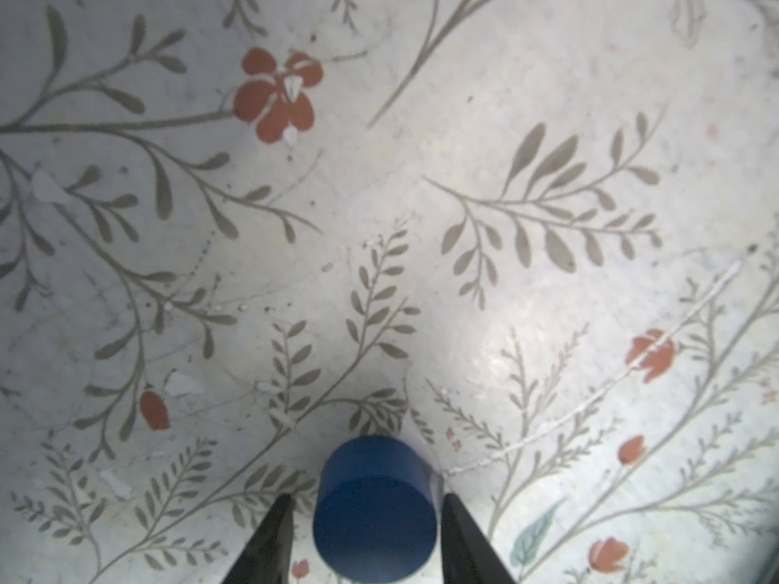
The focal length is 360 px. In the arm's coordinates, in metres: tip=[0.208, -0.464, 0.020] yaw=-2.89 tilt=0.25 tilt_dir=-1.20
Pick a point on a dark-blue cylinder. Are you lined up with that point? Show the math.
Dark-blue cylinder: at (373, 517)
Spot straight below the gripper: (362, 518)
Error right in the image ≈ 0.003 m
Error up in the image ≈ 0.007 m
Image right, in the arm's axes = (cos(yaw), sin(yaw)) = (cos(-2.89), sin(-2.89)) = (-0.969, -0.249)
Image up, in the arm's axes = (-sin(yaw), cos(yaw)) = (0.249, -0.969)
Move = error right × image right + error up × image up = 0.003 × (-0.969, -0.249) + 0.007 × (0.249, -0.969) = (-0.001, -0.008) m
Target = tip + move = (0.208, -0.464) + (-0.001, -0.008) = (0.207, -0.472) m
Length of the move = √((-0.001)² + (-0.008)²) = 0.008 m
Lined up (within 0.02 m)? 0.008 < 0.02, so yes
